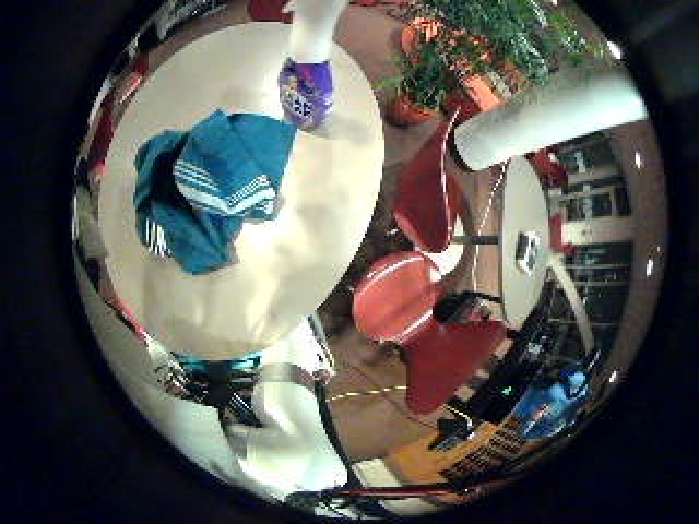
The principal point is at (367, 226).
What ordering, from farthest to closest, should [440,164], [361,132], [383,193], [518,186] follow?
[383,193] > [518,186] > [440,164] > [361,132]

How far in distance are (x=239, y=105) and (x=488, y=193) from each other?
2459 mm

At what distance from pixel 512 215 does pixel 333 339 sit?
1269 millimetres

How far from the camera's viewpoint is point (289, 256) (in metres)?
0.252

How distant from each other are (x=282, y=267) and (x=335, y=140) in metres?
0.251

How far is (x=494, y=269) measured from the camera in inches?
70.76

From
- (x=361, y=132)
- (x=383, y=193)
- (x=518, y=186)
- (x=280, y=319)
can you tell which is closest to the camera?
(x=280, y=319)

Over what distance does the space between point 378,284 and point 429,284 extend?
28.7cm

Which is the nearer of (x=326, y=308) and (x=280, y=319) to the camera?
(x=280, y=319)

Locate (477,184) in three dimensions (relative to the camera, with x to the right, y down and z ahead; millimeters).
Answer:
(1319, -415, 1800)

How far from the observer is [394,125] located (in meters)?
1.325

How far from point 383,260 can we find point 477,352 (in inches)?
21.61

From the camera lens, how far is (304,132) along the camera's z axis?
280mm

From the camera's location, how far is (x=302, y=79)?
0.164 meters

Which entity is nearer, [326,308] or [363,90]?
[363,90]

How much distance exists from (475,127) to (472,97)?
1.331 ft

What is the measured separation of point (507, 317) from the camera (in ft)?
1.682

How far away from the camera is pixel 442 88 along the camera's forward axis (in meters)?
0.850

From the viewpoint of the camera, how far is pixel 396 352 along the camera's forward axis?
3.573 feet

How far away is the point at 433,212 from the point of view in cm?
42.3

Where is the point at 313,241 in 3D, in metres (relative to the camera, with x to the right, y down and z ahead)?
(-0.098, 0.039, 0.268)

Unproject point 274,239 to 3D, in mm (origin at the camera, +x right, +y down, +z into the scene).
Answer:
(-160, 35, 246)

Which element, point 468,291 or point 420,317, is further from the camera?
point 468,291
